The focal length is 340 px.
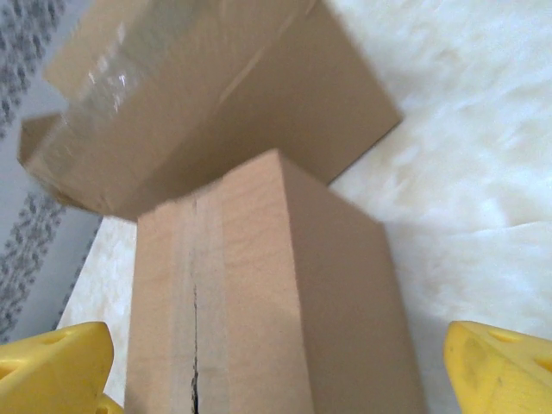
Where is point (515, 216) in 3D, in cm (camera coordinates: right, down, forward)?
(18.2, 0.4, 25.6)

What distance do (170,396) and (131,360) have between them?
1.77 inches

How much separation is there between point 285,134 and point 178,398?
201 mm

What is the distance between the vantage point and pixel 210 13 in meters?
0.194

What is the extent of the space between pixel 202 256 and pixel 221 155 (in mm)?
98

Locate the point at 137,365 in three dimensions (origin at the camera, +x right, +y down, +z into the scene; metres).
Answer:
(-0.086, 0.096, 0.209)

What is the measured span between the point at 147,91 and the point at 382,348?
223 millimetres

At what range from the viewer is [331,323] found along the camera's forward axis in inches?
6.86

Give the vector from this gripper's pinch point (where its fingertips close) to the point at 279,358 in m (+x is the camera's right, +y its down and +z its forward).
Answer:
(0.001, 0.032, 0.061)

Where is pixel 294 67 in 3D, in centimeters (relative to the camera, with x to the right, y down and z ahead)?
(1.3, -10.0, 23.7)

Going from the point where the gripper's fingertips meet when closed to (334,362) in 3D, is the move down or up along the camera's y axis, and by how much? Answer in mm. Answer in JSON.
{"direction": "down", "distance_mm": 38}

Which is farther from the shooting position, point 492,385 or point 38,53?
point 38,53

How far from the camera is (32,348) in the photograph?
0.075 meters

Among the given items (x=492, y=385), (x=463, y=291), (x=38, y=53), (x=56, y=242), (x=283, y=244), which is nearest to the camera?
(x=492, y=385)

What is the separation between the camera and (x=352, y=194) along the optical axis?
342 millimetres

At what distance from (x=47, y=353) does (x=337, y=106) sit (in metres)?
0.258

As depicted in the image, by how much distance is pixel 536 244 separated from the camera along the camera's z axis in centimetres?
24.4

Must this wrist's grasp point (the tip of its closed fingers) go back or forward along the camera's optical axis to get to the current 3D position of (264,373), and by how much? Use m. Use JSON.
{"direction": "forward", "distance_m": 0.063}

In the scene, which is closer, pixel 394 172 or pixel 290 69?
pixel 290 69

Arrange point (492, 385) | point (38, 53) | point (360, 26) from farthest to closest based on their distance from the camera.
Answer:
point (38, 53) > point (360, 26) > point (492, 385)

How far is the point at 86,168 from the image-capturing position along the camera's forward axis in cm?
24.2

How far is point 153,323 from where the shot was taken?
21.0 centimetres

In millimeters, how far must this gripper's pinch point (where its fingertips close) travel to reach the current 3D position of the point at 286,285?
70

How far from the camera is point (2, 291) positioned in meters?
0.611

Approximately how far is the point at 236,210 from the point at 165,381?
0.105 meters

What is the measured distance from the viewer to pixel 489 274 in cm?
25.5
